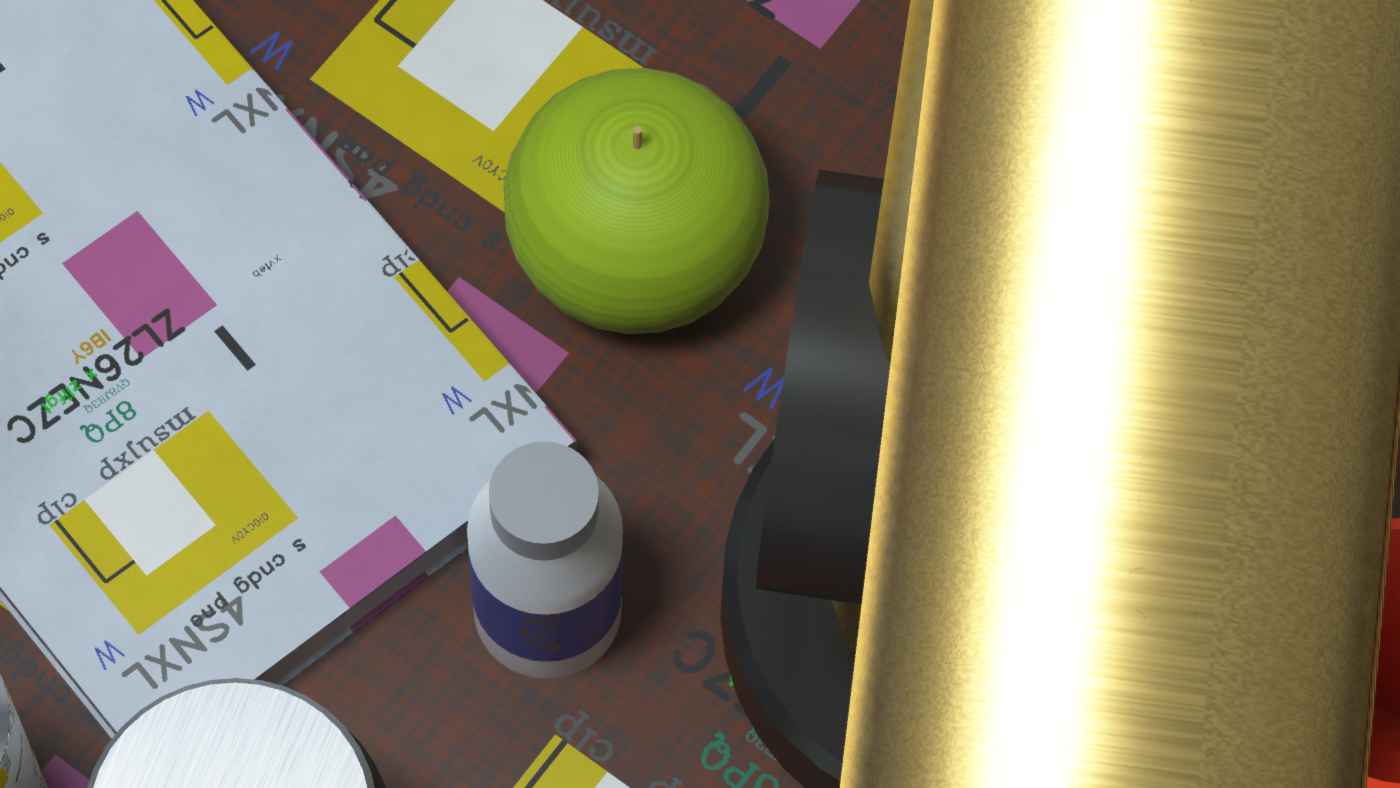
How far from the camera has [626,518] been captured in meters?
1.205

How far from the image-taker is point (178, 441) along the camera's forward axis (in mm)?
1188

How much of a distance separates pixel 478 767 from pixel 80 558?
0.130m

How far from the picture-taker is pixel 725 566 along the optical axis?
3.825 feet

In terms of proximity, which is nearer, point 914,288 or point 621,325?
point 914,288

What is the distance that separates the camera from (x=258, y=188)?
4.006 feet

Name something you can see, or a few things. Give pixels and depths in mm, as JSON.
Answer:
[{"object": "bottle", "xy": [546, 562], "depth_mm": 1116}]

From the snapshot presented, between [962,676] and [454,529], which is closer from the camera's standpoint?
[962,676]

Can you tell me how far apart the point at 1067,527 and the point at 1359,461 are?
2.03 inches

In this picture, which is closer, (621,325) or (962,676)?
(962,676)

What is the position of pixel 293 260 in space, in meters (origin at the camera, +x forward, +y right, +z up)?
(1.212, -0.121, 0.040)

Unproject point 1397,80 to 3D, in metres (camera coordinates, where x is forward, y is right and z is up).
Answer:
(0.657, 0.113, 0.051)

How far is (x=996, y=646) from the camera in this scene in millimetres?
627

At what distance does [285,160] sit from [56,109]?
0.072 m

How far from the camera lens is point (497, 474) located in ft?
3.642

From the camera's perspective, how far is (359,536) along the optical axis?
117.8 centimetres

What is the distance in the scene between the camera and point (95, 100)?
1.231 m

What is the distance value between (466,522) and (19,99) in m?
0.194
